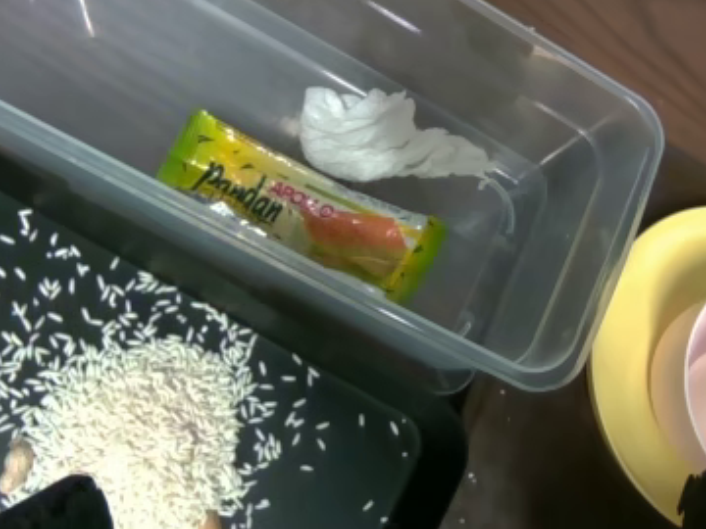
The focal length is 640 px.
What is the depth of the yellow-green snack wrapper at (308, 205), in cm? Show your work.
Actual size ≈ 13.2 cm
Edges: (179, 141), (428, 266)
Apparent size = √((428 - 179)² + (266 - 141)²) = 279 px
Distance from the camera = focal length · actual size / apparent size = 640 · 13.2 / 279 = 30.3 cm
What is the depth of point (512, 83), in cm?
28.1
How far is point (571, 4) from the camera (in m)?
0.393
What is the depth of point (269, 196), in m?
0.306
